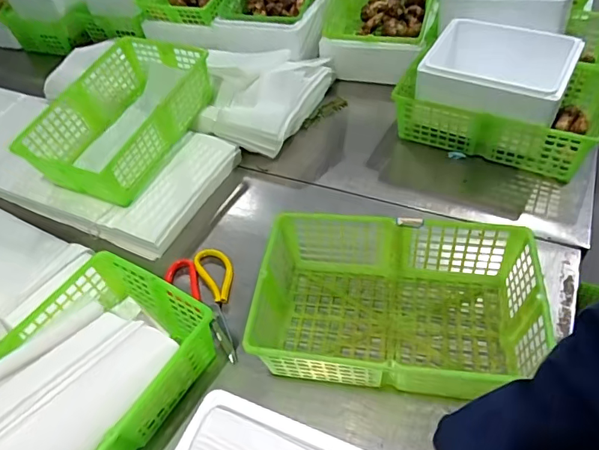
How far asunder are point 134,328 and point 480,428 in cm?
43.8

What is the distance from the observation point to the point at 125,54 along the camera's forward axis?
0.930 metres

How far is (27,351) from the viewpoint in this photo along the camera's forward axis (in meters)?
0.578

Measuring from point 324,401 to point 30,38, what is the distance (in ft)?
3.895

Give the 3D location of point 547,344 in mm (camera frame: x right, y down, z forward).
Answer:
(267, 128, 499)

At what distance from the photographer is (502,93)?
0.703 meters

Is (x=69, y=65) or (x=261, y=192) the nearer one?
(x=261, y=192)

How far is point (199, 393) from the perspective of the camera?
2.005ft

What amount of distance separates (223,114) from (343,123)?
0.246 metres

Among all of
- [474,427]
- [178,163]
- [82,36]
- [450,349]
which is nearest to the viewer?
[474,427]

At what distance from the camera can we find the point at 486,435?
12.55 inches

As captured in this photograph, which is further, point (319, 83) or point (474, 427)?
point (319, 83)

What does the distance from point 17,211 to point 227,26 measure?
0.576 m

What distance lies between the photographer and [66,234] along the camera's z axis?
0.841 m

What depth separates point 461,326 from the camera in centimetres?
62.6

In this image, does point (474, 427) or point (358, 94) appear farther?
point (358, 94)

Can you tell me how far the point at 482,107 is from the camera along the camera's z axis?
0.739 meters

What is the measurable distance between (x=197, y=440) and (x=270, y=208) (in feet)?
1.418

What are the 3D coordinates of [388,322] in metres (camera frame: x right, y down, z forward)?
(0.122, 0.134, 0.639)

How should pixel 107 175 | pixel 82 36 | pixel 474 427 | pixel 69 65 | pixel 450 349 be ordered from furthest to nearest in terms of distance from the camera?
pixel 82 36, pixel 69 65, pixel 107 175, pixel 450 349, pixel 474 427

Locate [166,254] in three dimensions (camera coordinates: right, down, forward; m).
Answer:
(-0.220, 0.049, 0.769)

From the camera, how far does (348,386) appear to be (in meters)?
0.590

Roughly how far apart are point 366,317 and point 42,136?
63.7 cm
